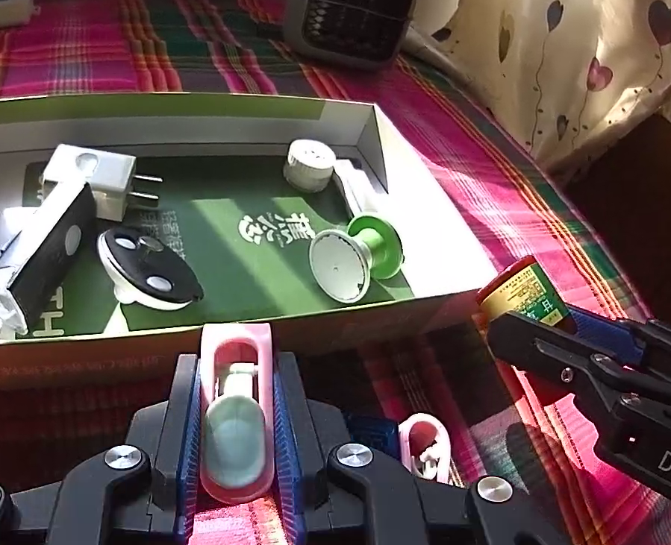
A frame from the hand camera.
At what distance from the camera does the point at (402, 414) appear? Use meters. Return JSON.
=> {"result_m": 0.193}
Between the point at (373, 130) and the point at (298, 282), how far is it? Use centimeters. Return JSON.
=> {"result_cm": 13.1}
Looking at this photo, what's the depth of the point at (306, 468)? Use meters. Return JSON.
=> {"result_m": 0.078}
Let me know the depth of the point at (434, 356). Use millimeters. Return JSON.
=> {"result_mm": 219}
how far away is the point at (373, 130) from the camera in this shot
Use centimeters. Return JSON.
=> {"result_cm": 29.1}
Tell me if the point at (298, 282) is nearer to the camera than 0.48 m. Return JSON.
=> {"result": true}
